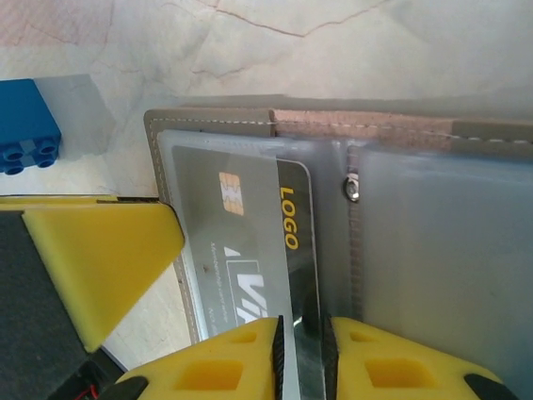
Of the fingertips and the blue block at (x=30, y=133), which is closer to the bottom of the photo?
the fingertips
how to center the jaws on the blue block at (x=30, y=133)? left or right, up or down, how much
147 millimetres left, then 15 millimetres up
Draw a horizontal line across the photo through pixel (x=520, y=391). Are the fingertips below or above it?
above
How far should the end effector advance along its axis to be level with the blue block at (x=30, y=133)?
125 millimetres
